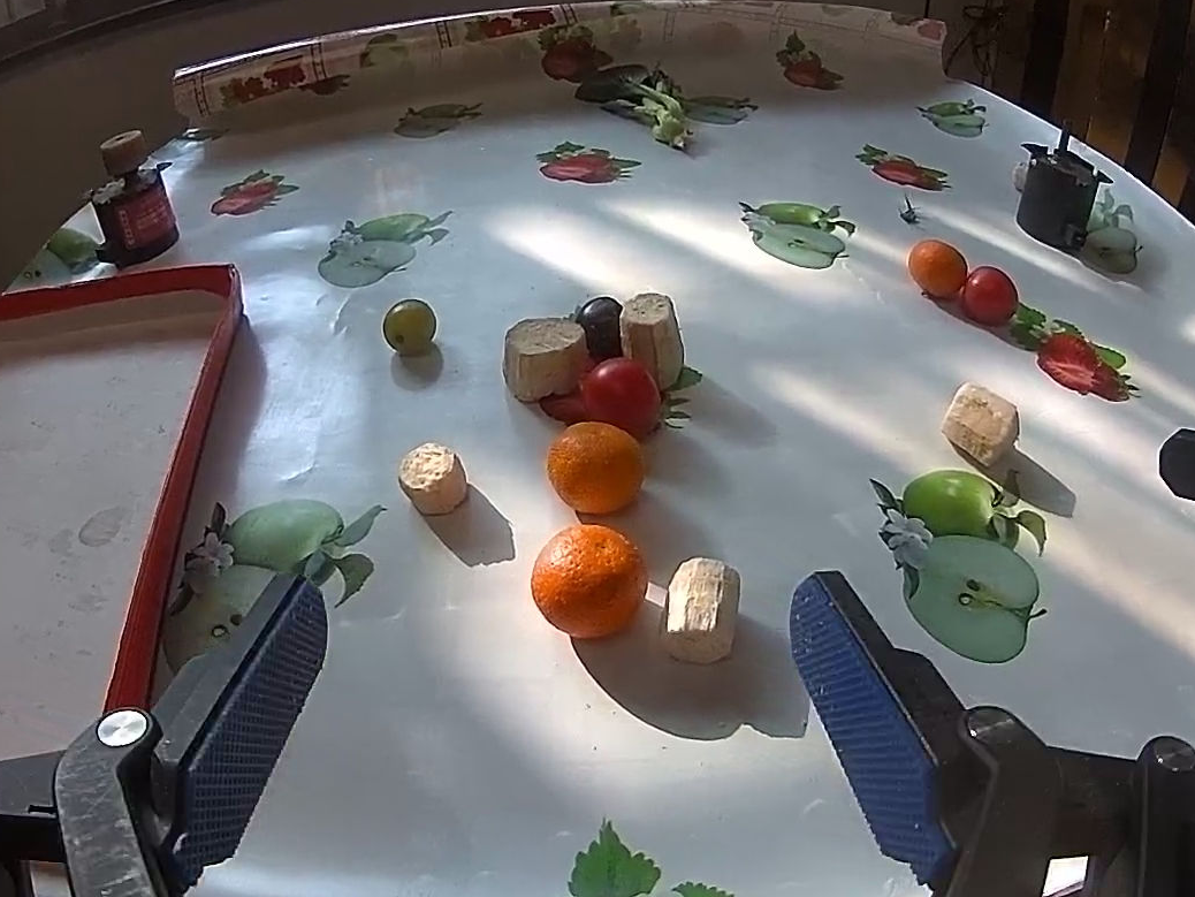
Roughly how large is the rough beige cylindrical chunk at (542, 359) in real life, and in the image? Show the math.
Actual size: about 3.6 cm
Edges: (503, 359), (587, 359)
Apparent size = 587 - 503 = 84 px
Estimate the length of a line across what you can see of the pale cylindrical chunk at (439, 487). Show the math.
Actual size: about 2.7 cm
Edges: (414, 449), (454, 509)
Apparent size = sqrt((454 - 414)^2 + (509 - 449)^2) = 72 px
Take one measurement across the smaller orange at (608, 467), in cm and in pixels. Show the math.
Actual size: about 3.5 cm
Edges: (547, 467), (645, 467)
Apparent size = 645 - 547 = 98 px
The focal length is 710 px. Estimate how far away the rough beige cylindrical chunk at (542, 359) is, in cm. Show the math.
Distance = focal length * actual size / apparent size = 710 * 3.6 / 84 = 30.4 cm
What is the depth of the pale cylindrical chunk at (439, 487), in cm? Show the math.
Distance = focal length * actual size / apparent size = 710 * 2.7 / 72 = 26.6 cm
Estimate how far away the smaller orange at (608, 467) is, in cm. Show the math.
Distance = focal length * actual size / apparent size = 710 * 3.5 / 98 = 25.4 cm
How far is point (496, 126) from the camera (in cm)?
61.2
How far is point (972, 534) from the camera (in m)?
0.242
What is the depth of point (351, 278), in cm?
40.9
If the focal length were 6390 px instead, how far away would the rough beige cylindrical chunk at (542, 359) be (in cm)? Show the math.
Distance = focal length * actual size / apparent size = 6390 * 3.6 / 84 = 273.9 cm
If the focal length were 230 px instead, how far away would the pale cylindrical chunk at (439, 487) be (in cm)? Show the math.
Distance = focal length * actual size / apparent size = 230 * 2.7 / 72 = 8.6 cm
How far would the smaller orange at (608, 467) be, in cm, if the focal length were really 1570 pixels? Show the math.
Distance = focal length * actual size / apparent size = 1570 * 3.5 / 98 = 56.1 cm
